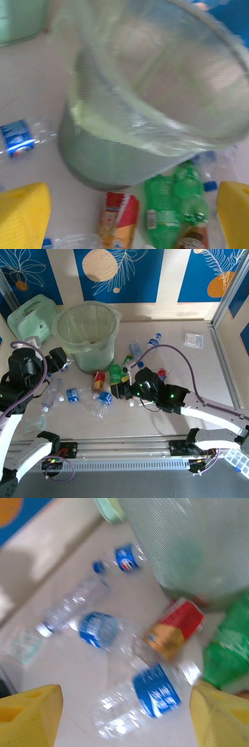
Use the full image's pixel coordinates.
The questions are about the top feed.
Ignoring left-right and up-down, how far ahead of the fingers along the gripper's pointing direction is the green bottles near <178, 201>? 9.8 inches
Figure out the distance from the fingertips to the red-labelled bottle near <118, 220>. 12.3 inches
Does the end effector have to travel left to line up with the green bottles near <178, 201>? No
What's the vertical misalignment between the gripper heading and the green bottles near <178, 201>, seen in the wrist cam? 11.0 inches down
